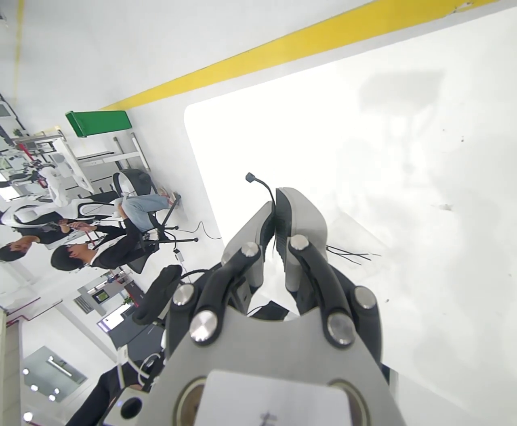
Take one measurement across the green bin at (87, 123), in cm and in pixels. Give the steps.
Real size ≈ 22.9 cm
Edge pixels: (98, 111), (98, 133)
Apparent size = 133 − 111 = 22 px
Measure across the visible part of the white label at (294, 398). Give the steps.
Real size ≈ 3.5 cm
Edge pixels: (202, 398), (347, 398)
Apparent size = 347 − 202 = 145 px
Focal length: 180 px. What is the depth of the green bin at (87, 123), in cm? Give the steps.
Depth = focal length × real size / apparent size = 180 × 22.9 / 22 = 187.4 cm
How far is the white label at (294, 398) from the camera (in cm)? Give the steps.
Depth = focal length × real size / apparent size = 180 × 3.5 / 145 = 4.3 cm
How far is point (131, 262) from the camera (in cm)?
210.1
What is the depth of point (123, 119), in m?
2.07
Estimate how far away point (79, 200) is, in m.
2.14
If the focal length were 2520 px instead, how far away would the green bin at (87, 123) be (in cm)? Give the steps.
Depth = focal length × real size / apparent size = 2520 × 22.9 / 22 = 2623.1 cm
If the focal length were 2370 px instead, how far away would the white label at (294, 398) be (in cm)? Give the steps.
Depth = focal length × real size / apparent size = 2370 × 3.5 / 145 = 57.2 cm
